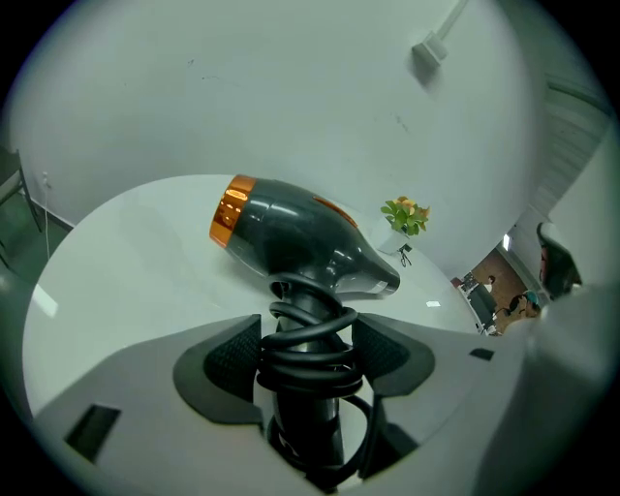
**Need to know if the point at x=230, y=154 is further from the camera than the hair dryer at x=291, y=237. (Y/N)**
Y

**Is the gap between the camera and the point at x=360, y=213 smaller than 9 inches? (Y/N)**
N

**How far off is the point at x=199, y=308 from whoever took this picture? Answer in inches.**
4 inches

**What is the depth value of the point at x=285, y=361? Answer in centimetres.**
7 centimetres

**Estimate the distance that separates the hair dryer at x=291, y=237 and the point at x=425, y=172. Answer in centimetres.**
60 centimetres

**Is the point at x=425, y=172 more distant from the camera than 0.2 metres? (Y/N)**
Y

